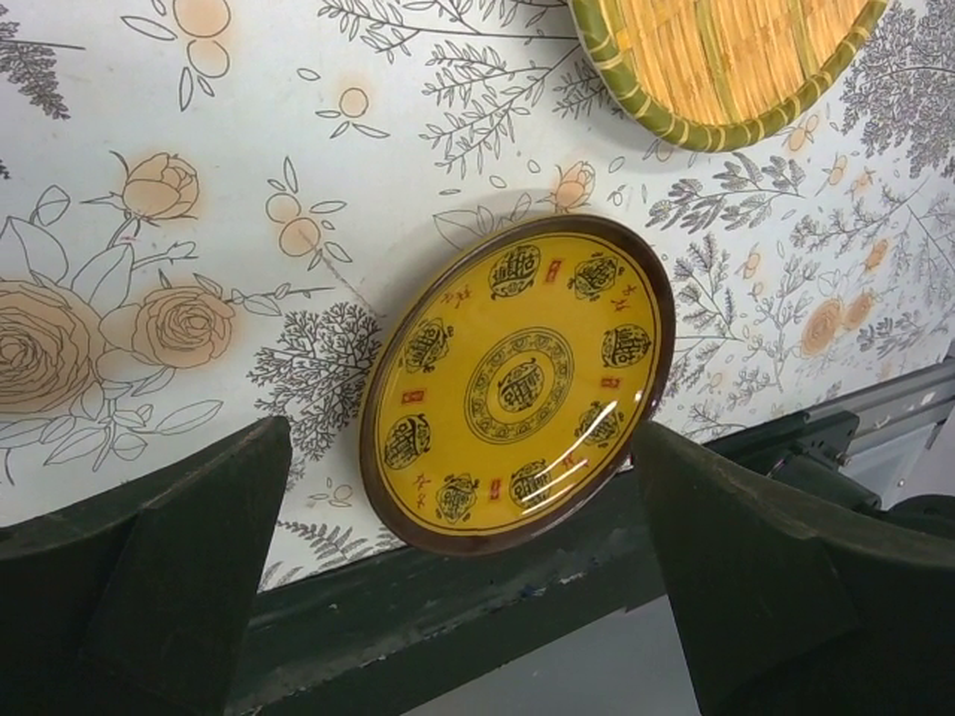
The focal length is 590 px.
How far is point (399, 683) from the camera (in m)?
0.30
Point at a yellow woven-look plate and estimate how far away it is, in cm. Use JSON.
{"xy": [714, 75], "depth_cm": 21.1}
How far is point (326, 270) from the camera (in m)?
0.18
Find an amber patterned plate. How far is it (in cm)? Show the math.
Location: (515, 381)
Edge pixels: (390, 526), (644, 243)
Apparent size = sqrt((644 - 390)**2 + (526 - 243)**2) = 380 px
Real size ~ 14.7 cm
Distance = focal length * real size / apparent size = 590 * 14.7 / 380 = 22.8 cm
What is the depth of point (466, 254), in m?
0.19
